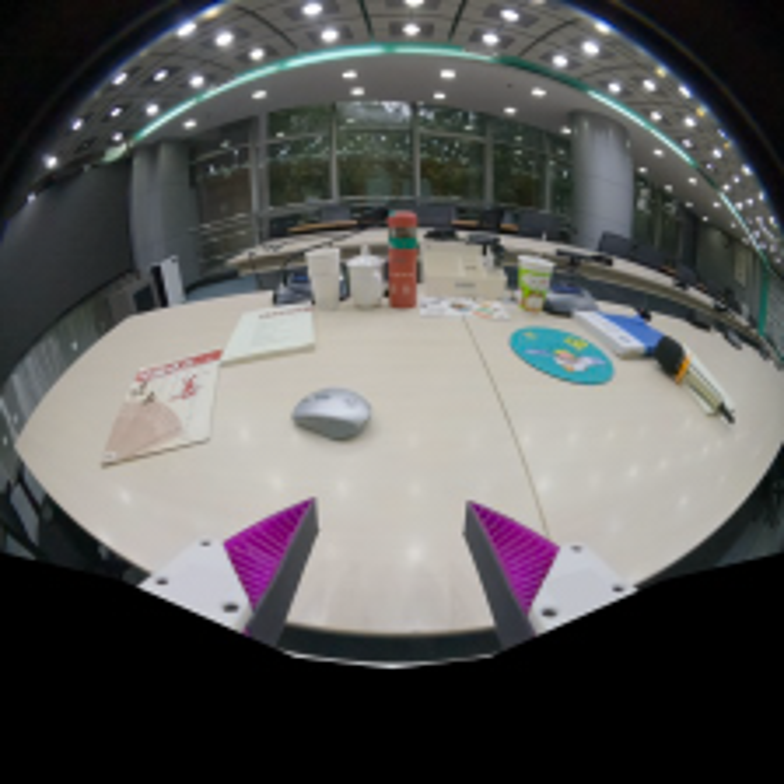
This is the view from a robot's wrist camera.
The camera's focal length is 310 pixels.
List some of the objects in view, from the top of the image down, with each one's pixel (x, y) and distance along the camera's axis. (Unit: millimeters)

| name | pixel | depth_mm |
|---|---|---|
| red bottle | [404, 243] | 607 |
| white paper cup | [327, 260] | 620 |
| white lidded mug | [323, 264] | 624 |
| beige box | [449, 267] | 774 |
| white lidded mug | [362, 271] | 628 |
| white paper cup | [533, 274] | 608 |
| white paper cup | [323, 285] | 657 |
| illustrated paper booklet | [432, 306] | 703 |
| illustrated paper booklet | [271, 330] | 588 |
| round teal mouse pad | [561, 355] | 507 |
| illustrated paper booklet | [166, 407] | 390 |
| silver computer mouse | [337, 414] | 339 |

